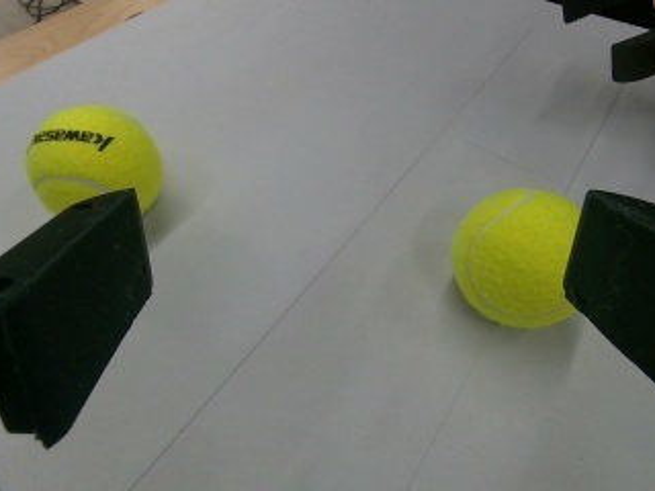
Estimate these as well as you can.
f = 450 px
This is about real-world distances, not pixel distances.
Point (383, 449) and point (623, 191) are 235 mm apart.
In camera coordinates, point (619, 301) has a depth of 80 mm.
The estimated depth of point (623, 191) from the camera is 292 mm.
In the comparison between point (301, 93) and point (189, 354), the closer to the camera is point (189, 354).
